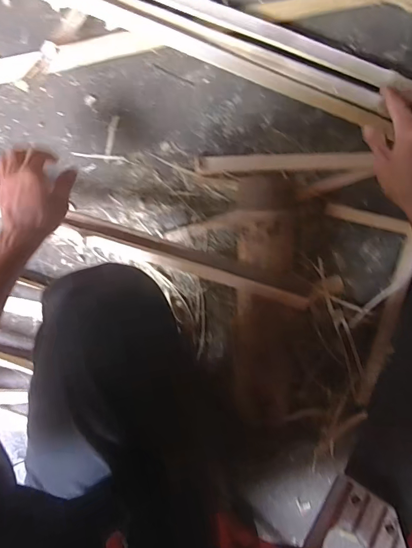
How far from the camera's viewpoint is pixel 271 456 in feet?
1.94

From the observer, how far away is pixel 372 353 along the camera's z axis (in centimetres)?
57.2

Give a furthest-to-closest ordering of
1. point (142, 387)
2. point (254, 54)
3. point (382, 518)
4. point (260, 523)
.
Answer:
point (260, 523), point (254, 54), point (382, 518), point (142, 387)

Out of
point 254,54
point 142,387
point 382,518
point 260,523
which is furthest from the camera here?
point 260,523

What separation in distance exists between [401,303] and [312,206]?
19.1 centimetres

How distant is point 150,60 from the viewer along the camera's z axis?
1.748 feet

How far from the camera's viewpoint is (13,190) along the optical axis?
40.5 centimetres

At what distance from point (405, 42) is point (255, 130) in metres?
0.24

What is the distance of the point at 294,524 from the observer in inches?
23.98

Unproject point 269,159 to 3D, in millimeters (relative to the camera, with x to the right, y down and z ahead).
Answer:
(94, -168, 551)

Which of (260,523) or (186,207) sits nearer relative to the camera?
(186,207)

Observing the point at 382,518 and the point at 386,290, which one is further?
the point at 386,290

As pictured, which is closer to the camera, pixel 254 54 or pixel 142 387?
pixel 142 387

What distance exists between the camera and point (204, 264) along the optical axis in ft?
1.67

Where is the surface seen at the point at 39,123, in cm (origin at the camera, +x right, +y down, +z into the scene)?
(-24.1, -21.8, 54.2)

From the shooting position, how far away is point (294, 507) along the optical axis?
606 millimetres

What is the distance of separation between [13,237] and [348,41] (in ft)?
1.70

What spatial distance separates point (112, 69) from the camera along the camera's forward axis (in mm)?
535

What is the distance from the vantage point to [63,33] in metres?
0.51

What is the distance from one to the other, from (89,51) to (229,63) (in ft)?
0.65

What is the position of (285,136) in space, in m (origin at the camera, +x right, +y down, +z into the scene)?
(0.117, -0.202, 0.549)

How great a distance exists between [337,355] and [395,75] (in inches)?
15.56

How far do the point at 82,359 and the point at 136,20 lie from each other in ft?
1.57
